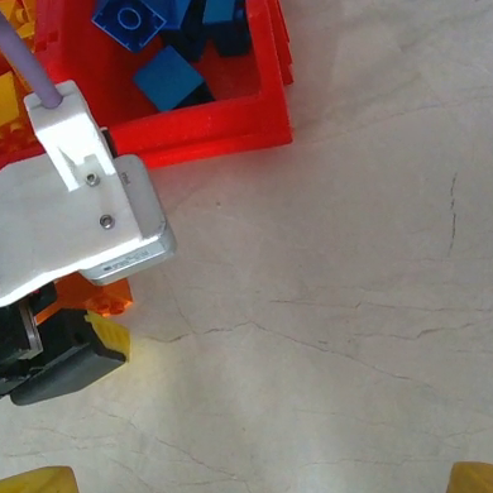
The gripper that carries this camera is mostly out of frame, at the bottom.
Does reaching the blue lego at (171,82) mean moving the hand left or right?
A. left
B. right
A
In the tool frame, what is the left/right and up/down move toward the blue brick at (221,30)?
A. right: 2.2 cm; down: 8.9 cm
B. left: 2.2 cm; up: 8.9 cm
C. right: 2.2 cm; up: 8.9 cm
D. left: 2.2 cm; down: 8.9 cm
B
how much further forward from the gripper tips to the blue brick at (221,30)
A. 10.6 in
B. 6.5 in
A
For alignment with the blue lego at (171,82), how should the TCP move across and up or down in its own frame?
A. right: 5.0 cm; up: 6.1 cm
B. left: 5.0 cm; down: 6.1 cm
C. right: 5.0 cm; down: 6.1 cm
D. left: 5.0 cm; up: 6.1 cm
D
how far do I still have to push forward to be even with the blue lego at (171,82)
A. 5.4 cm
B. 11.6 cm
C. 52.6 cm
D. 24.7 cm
D
